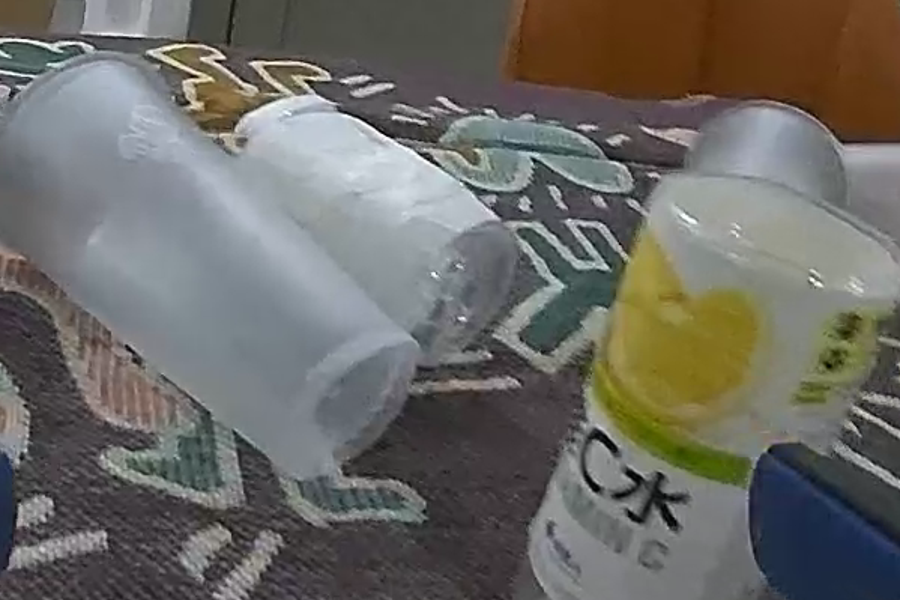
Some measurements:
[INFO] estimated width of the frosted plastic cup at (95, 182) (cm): 6
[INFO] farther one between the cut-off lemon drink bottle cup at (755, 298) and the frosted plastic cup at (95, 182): frosted plastic cup
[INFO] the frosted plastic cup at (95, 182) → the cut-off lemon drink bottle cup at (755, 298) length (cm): 21
